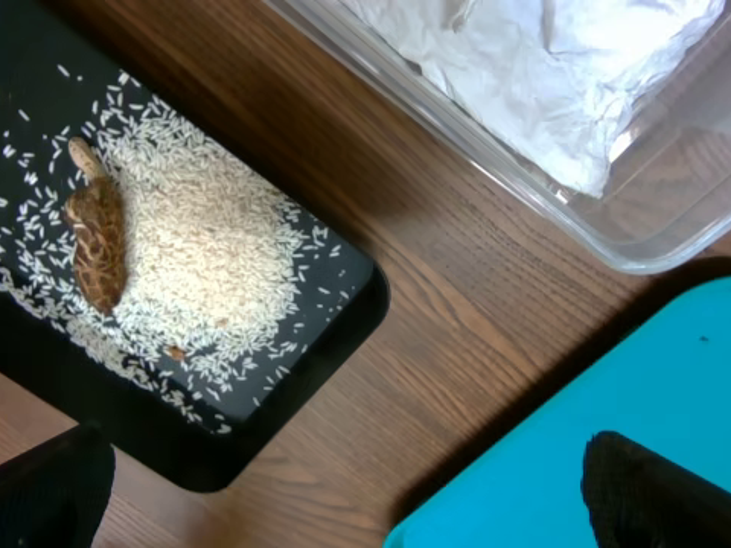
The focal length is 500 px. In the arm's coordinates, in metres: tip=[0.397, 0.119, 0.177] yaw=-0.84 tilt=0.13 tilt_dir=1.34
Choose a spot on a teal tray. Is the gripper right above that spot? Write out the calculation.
Teal tray: at (711, 387)
Spot straight below the gripper: (376, 223)
Offset right in the picture: about 0.194 m
Offset up in the picture: about -0.089 m
Picture right, in the arm's axes = (cos(yaw), sin(yaw)) = (cos(-0.84), sin(-0.84)) = (0.667, -0.745)
Picture up, in the arm's axes = (-sin(yaw), cos(yaw)) = (0.745, 0.667)
Move = offset right * picture right + offset up * picture up = 0.194 * (0.667, -0.745) + (-0.089) * (0.745, 0.667) = (0.063, -0.204) m
Target = tip + move = (0.397, 0.119) + (0.063, -0.204) = (0.460, -0.085) m
Distance to move = sqrt(0.063^2 + (-0.204)^2) = 0.214 m
Lined up (within 0.02 m)? 0.214 >= 0.02, so no
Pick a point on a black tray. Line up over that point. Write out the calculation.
Black tray: at (11, 44)
Spot straight below the gripper: (376, 223)
Offset right in the picture: about -0.184 m
Offset up in the picture: about 0.088 m
Picture right, in the arm's axes = (cos(yaw), sin(yaw)) = (cos(-0.84), sin(-0.84)) = (0.667, -0.745)
Picture up, in the arm's axes = (-sin(yaw), cos(yaw)) = (0.745, 0.667)
Move = offset right * picture right + offset up * picture up = -0.184 * (0.667, -0.745) + 0.088 * (0.745, 0.667) = (-0.057, 0.196) m
Target = tip + move = (0.397, 0.119) + (-0.057, 0.196) = (0.340, 0.315) m
Distance to move = sqrt((-0.057)^2 + 0.196^2) = 0.204 m
Lined up already (within 0.02 m)? 0.204 >= 0.02, so no
